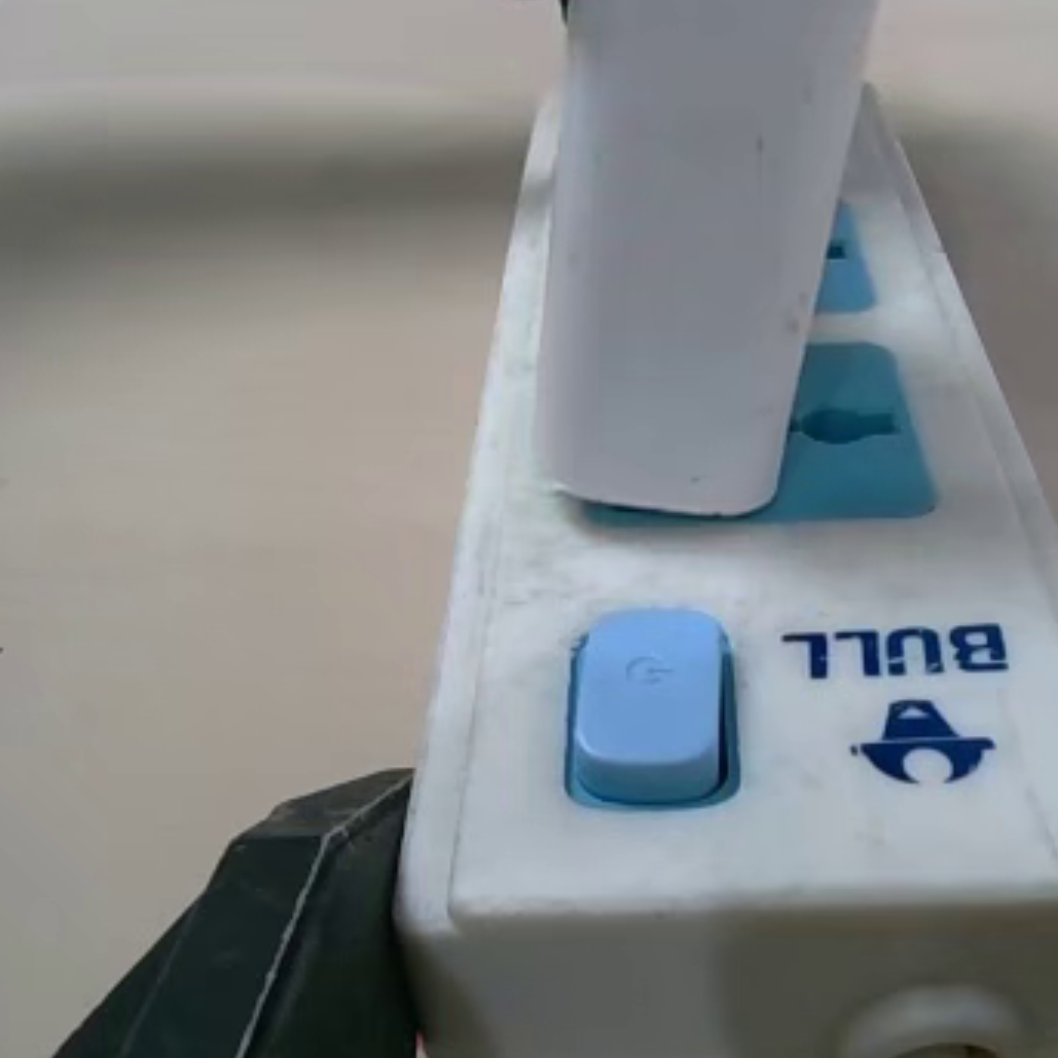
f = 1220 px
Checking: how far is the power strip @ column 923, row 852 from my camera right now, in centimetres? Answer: It's roughly 8.1 cm from the lens.
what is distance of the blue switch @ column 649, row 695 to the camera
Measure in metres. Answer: 0.087 m from the camera.
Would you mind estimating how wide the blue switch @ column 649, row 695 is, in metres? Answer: About 0.011 m, judging by the image.
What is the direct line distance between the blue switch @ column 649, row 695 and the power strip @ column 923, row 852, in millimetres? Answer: The distance is about 22 mm.
